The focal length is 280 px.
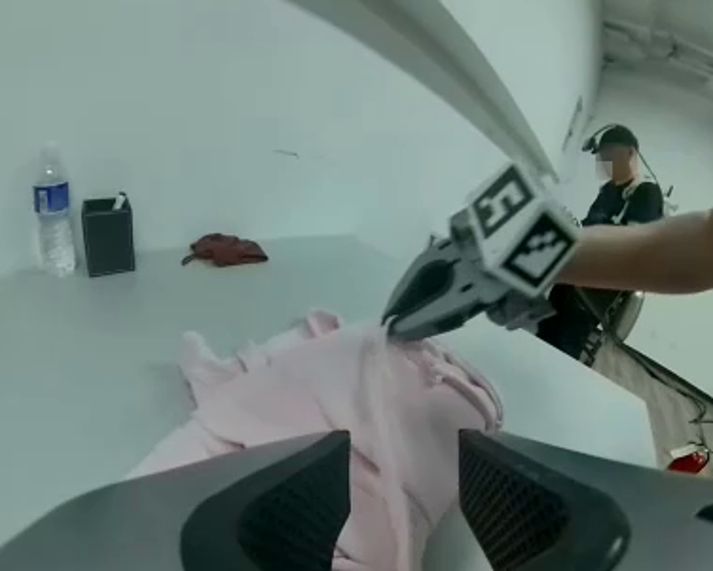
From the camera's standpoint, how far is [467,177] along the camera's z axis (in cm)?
137.7

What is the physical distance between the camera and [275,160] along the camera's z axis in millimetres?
675

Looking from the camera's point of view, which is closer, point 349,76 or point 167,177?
point 167,177

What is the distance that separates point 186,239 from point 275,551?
0.69m

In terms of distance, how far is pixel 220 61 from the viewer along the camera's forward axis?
47.1cm

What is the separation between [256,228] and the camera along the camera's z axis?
731 millimetres

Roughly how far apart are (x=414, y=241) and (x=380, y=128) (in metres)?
0.59

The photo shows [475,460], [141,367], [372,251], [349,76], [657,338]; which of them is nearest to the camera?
[475,460]

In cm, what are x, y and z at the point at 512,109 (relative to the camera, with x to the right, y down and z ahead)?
(73.2, -87.5, 114.0)

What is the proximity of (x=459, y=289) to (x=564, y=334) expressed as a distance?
125.9 cm

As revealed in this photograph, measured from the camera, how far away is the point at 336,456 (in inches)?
3.35

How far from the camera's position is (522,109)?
110.3 centimetres

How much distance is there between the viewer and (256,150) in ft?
2.06

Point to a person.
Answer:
(617, 194)

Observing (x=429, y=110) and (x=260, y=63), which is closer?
(x=260, y=63)

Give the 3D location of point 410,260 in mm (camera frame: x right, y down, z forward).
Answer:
(261, -122, 1365)

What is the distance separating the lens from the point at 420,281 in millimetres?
293

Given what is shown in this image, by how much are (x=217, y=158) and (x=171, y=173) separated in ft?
0.33
